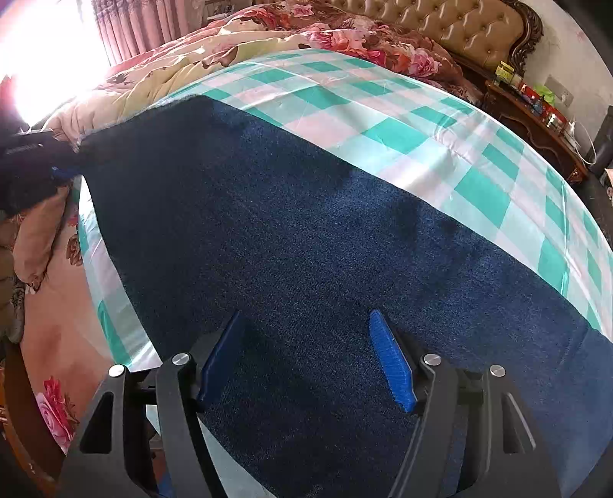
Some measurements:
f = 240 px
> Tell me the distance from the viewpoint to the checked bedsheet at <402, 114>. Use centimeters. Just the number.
25.1
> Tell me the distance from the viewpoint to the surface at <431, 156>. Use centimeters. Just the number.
20.1
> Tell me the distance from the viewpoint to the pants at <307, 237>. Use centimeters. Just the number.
14.2
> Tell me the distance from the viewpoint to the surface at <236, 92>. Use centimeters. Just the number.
26.2
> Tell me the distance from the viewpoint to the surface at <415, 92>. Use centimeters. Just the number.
31.4
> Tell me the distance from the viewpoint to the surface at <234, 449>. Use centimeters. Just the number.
8.4
